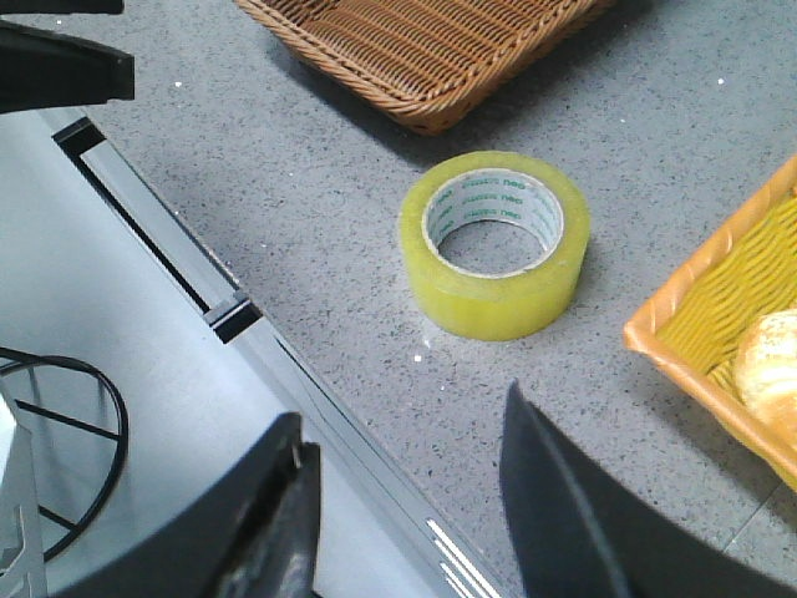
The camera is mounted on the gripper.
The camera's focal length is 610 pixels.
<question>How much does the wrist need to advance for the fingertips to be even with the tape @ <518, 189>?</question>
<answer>283 millimeters.</answer>
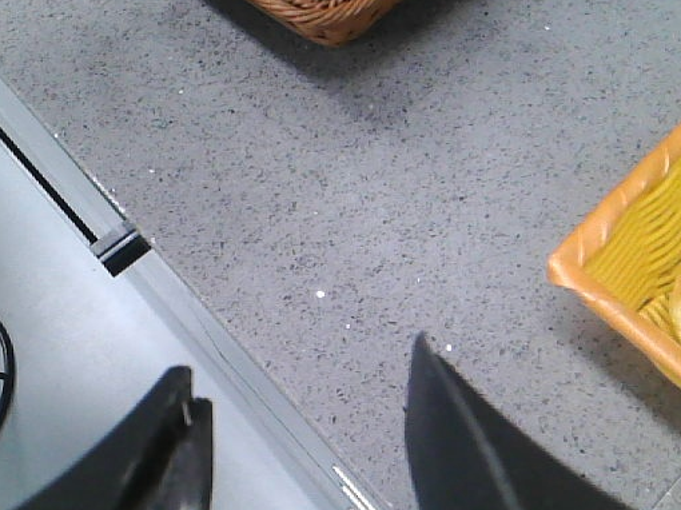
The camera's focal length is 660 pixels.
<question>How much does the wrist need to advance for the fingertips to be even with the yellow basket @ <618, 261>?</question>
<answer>169 millimeters.</answer>
